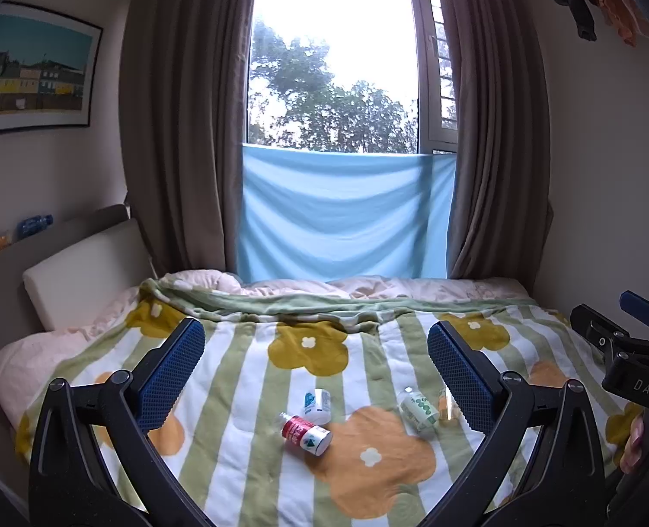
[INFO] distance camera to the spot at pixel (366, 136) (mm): 1194
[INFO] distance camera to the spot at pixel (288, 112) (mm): 1145
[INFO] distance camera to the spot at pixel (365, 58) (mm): 1026
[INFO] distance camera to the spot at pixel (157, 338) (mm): 716
